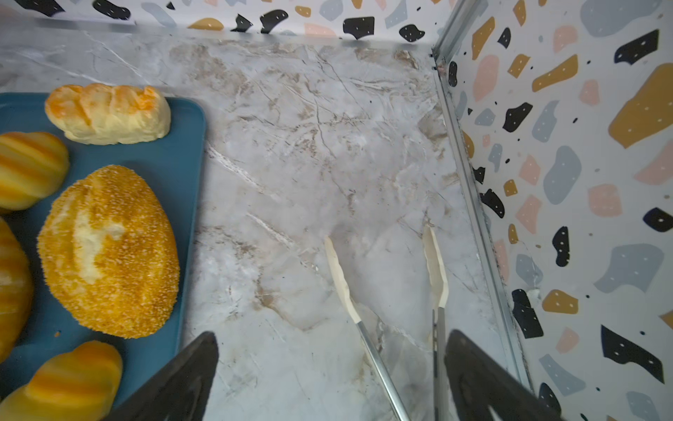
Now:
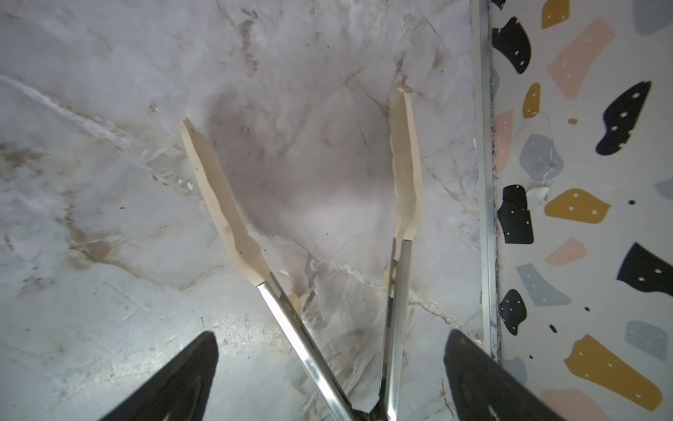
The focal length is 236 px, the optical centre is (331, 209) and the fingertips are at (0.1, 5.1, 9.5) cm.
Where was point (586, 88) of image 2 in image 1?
[538, 228]
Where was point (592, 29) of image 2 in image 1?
[530, 199]
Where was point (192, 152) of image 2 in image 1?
[331, 248]
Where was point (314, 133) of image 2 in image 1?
[381, 245]
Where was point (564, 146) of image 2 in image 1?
[539, 261]
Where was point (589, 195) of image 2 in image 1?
[564, 293]
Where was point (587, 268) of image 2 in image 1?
[584, 352]
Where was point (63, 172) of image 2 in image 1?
[262, 257]
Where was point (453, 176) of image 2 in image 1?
[467, 276]
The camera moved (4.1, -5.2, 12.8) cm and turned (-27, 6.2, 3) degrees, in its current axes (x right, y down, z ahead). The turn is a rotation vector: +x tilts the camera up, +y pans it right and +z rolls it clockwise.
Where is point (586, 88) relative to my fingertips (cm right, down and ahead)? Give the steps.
Same point in image 1: (538, 228)
Lens distortion: small
Without the rotation = (538, 228) rotated by (27, -6.2, -3) degrees = (509, 104)
Disparity in x = 509 − 586 = -77 px
Pixels from centre = 509 − 331 = 178 px
Depth = (focal length × move right − pixels from centre × move ahead) ÷ disparity = (236 × 4.1 − 178 × 12.8) ÷ (-77) = (967.6 − 2278.4) ÷ (-77) = -1310.8 ÷ (-77) = 17.0 cm
Right of the camera ≈ 18.4 cm
Down from the camera ≈ -8.2 cm
Offset = (right, down, depth) − fingertips = (18.4, -8.2, 17.0) − (0.1, 5.1, 9.5) = (18.3, -13.3, 7.5) cm
Between the fingers? no
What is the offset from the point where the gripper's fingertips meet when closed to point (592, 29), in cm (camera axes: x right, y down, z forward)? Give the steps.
Same point in image 1: (530, 199)
Lens distortion: small
Without the rotation = (530, 199) rotated by (27, -6.2, -3) degrees = (511, 71)
Disparity in x = 511 − 592 = -81 px
Pixels from centre = 511 − 331 = 180 px
Depth = (focal length × move right − pixels from centre × move ahead) ÷ disparity = (236 × 4.1 − 180 × 12.8) ÷ (-81) = (967.6 − 2304) ÷ (-81) = -1336.4 ÷ (-81) = 16.5 cm
Right of the camera ≈ 18.3 cm
Down from the camera ≈ -11.8 cm
Offset = (right, down, depth) − fingertips = (18.3, -11.8, 16.5) − (0.1, 5.1, 9.5) = (18.2, -16.9, 7.0) cm
Between the fingers? no
